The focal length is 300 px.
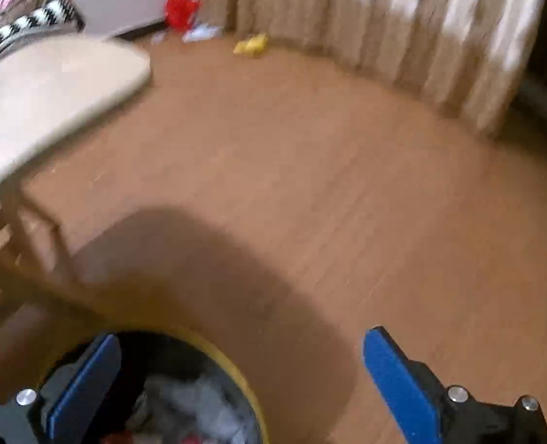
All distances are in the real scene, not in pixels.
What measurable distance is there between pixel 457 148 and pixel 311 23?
39.55 inches

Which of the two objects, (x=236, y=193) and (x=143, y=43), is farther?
(x=143, y=43)

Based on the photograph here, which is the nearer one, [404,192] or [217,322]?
[217,322]

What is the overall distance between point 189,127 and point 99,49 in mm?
708

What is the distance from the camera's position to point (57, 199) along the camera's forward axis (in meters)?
0.713

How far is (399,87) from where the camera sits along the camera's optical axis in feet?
4.542

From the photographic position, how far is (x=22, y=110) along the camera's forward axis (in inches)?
6.85

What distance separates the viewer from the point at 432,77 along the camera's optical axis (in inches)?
48.04

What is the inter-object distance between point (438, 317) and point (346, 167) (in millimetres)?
504

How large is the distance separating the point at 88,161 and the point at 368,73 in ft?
4.626

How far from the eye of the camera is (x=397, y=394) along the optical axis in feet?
0.267

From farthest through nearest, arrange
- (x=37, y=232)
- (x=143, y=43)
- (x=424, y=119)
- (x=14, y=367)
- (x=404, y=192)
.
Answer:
(x=143, y=43), (x=424, y=119), (x=404, y=192), (x=37, y=232), (x=14, y=367)

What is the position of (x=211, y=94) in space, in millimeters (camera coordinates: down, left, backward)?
(-522, 235, -1115)

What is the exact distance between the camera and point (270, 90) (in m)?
1.168

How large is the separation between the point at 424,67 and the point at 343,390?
57.91 inches

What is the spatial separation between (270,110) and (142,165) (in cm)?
51.0

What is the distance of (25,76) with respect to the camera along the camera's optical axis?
23.2 cm

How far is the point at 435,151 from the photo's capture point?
103.7 cm

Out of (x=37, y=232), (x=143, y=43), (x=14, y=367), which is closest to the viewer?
(x=14, y=367)

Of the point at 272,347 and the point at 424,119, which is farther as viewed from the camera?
the point at 424,119

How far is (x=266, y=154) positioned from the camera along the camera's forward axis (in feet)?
2.913

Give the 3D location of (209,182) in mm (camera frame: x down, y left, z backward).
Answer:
(-108, 172, -791)

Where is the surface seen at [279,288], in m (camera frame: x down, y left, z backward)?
(0.137, -0.014, -0.614)
